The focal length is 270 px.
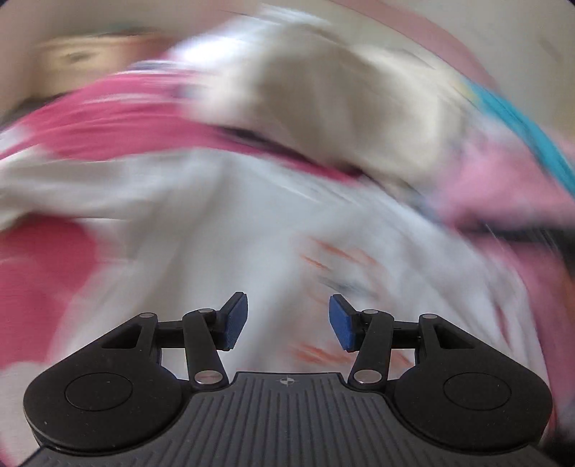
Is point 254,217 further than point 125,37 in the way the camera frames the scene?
No

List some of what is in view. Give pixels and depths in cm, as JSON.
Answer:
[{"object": "white sweatshirt", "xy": [216, 234], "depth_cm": 25.1}]

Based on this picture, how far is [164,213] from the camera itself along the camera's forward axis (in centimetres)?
24.7

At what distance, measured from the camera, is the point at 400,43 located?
2.832 feet

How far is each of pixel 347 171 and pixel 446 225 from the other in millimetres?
199

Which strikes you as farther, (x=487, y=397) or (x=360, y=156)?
(x=360, y=156)

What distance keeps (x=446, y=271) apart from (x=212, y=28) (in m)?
1.28

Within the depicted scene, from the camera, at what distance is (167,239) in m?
0.23

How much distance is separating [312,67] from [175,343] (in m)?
0.39

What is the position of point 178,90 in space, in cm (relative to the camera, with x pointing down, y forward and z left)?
(-31.5, 47.7, 24.1)

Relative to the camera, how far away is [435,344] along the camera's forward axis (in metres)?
0.07

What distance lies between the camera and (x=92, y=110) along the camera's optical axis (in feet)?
1.07

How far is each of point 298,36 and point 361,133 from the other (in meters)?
0.19

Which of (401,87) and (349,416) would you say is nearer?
(349,416)

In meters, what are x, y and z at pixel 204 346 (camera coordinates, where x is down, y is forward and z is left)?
(0.033, 0.074, 0.026)

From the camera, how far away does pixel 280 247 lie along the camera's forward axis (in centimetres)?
26.0

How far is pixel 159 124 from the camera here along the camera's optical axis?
36.0cm

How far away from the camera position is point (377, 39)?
2.861ft
